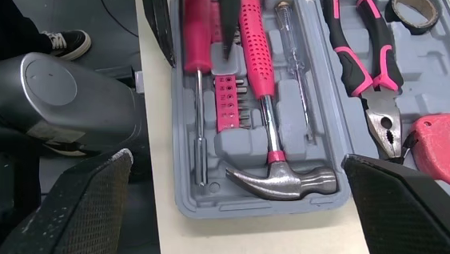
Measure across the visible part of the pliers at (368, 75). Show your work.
Physical size ≈ 4.7 cm
Edges: (344, 83), (397, 67)
Apparent size = √((397 − 344)² + (83 − 67)²) = 55 px
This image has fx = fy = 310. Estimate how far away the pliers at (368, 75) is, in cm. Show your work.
Depth = focal length × physical size / apparent size = 310 × 4.7 / 55 = 26.5 cm
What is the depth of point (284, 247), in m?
0.217
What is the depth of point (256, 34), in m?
0.259
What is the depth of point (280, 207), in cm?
20.9
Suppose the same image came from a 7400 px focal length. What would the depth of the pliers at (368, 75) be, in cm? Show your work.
Depth = focal length × physical size / apparent size = 7400 × 4.7 / 55 = 632.4 cm
